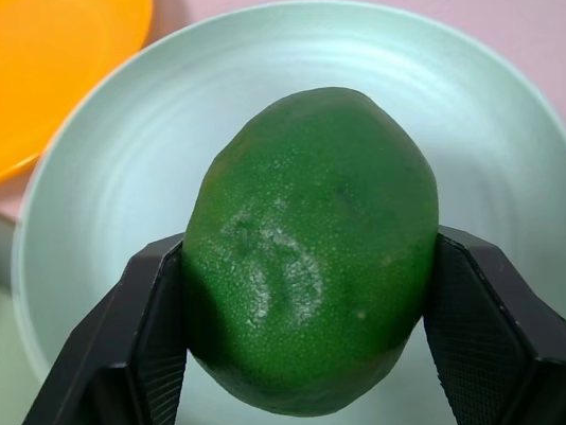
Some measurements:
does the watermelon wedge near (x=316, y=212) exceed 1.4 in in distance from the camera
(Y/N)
I can't spot any watermelon wedge.
